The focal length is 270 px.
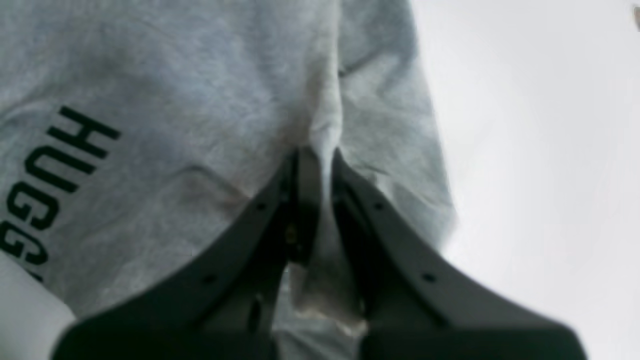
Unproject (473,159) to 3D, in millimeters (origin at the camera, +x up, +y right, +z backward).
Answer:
(16, 121, -216)

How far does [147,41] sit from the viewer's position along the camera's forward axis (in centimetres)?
16.2

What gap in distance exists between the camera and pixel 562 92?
0.768 feet

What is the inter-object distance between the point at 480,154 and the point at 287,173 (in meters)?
0.182

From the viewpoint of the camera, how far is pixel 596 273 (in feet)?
0.732

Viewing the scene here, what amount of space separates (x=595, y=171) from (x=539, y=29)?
0.132 metres

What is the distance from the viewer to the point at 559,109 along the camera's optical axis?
0.762 feet

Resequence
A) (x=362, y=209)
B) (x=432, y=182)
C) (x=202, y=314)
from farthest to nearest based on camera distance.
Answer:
(x=432, y=182)
(x=362, y=209)
(x=202, y=314)

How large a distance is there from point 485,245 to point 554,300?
0.246 feet

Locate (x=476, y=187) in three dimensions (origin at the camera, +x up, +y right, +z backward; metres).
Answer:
(-0.006, 0.122, -0.214)

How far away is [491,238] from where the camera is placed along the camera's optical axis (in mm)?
213

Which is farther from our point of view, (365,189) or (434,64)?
(434,64)

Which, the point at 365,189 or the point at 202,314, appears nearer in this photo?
the point at 202,314

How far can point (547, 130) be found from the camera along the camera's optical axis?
0.750 feet

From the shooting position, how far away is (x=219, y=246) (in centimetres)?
6.8

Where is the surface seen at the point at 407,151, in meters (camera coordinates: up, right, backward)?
(0.022, 0.065, -0.206)

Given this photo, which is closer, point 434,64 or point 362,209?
point 362,209

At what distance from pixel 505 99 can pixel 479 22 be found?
0.224ft

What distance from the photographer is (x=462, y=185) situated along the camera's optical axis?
21.3 centimetres

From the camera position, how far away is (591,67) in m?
0.241

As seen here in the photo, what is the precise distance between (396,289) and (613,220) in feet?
0.938

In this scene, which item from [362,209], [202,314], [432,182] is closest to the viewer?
[202,314]

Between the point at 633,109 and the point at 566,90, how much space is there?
7.4 cm
